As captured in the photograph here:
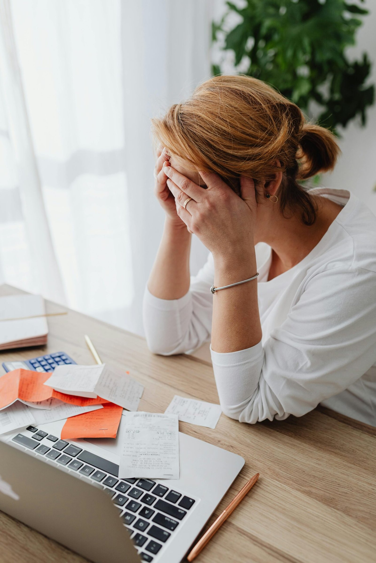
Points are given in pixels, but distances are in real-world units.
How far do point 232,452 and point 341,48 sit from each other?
6.70ft

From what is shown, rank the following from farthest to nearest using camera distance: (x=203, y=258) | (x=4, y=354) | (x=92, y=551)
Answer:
(x=203, y=258)
(x=4, y=354)
(x=92, y=551)

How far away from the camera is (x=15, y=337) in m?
1.04

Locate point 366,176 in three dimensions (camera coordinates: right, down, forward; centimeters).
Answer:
(109, -64, 260)

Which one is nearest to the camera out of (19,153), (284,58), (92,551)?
(92,551)

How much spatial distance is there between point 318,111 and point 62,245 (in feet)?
5.73

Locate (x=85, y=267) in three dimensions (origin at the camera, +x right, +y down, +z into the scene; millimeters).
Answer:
(-515, -69, 2141)

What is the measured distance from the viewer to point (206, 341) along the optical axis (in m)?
1.18

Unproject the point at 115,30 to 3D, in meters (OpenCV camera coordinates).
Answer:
(-0.33, -1.15, 1.94)

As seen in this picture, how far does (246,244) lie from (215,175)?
0.14 m

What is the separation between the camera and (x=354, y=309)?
2.50 feet

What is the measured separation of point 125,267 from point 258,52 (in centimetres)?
134

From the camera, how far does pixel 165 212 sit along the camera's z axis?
1.04 metres

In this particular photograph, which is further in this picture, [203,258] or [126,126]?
[203,258]

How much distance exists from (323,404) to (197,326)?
1.24 ft

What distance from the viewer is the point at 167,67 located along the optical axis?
2.22 m

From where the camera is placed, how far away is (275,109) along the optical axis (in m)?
0.82

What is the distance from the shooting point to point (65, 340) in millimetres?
1084

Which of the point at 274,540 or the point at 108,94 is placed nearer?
the point at 274,540

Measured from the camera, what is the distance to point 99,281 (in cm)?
222

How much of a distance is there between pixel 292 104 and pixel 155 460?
2.37ft

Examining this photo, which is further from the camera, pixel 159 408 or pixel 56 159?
pixel 56 159

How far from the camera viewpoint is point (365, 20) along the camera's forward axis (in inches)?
91.7
